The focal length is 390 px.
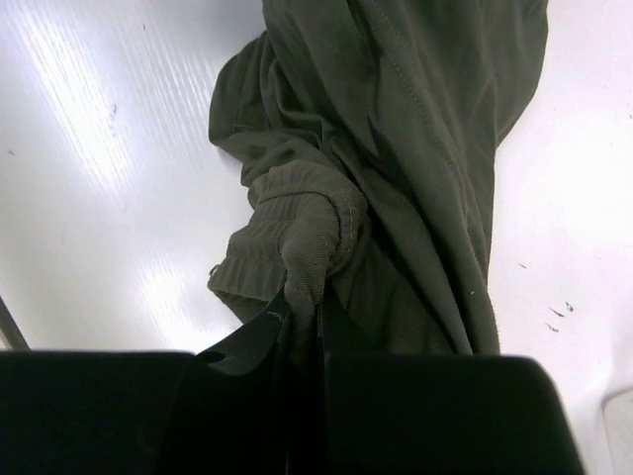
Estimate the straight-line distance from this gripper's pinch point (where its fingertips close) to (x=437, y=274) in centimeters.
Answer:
6.5

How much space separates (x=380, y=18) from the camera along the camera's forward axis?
0.182m

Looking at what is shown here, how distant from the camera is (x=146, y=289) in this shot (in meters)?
0.284

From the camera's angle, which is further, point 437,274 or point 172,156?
point 172,156

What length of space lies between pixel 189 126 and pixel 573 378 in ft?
1.248

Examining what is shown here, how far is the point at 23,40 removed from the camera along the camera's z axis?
242 millimetres

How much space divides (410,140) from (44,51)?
9.39 inches

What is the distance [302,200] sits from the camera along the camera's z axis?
0.155 metres

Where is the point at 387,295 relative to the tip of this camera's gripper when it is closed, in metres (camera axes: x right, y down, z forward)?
(0.035, 0.010, 0.034)

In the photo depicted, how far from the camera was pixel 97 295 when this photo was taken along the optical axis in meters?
0.281

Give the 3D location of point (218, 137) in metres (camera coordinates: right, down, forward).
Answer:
(-0.069, -0.063, 0.249)

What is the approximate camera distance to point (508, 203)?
11.77 inches

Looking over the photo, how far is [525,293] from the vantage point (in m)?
0.317

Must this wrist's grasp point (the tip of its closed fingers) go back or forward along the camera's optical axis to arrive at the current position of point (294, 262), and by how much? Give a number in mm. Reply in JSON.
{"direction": "back", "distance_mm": 23}

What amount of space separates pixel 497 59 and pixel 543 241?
0.146 meters

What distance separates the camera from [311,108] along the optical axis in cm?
22.2

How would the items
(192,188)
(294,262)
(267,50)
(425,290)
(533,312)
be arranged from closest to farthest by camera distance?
(294,262)
(425,290)
(267,50)
(192,188)
(533,312)

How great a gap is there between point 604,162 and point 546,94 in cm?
7.5

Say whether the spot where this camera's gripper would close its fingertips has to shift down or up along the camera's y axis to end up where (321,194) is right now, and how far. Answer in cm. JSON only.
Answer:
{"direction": "up", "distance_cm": 3.5}

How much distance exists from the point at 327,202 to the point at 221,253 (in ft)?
0.520

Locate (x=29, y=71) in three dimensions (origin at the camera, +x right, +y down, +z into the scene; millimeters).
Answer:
(-190, -104, 246)

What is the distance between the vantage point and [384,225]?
0.609 ft

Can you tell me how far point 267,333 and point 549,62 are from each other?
0.299 m

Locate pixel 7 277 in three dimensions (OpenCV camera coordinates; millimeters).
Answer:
(-225, 30, 271)

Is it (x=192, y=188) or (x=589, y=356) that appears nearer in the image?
(x=192, y=188)

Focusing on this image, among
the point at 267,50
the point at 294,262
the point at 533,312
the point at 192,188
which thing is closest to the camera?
the point at 294,262

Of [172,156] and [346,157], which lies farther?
[172,156]
